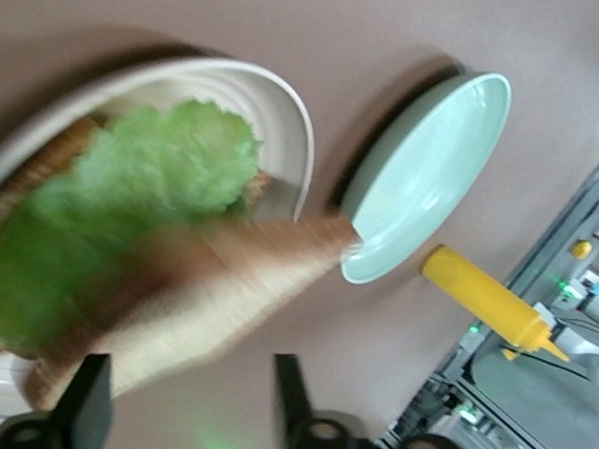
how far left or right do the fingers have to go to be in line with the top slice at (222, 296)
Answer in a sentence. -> The horizontal offset in the image from the tool tip to the top slice at (222, 296) is 9 mm right.
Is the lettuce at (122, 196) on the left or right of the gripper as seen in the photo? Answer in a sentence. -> To reach the lettuce at (122, 196), the hand has to go left.
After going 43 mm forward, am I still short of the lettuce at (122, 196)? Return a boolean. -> false
